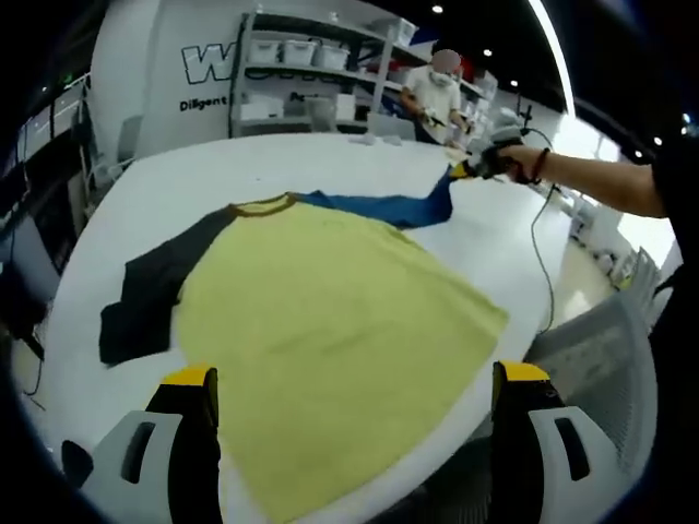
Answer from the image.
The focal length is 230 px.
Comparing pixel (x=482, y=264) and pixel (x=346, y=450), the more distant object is pixel (x=482, y=264).
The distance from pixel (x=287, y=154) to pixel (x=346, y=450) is 77 cm.
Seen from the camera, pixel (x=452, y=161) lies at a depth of 118 cm.
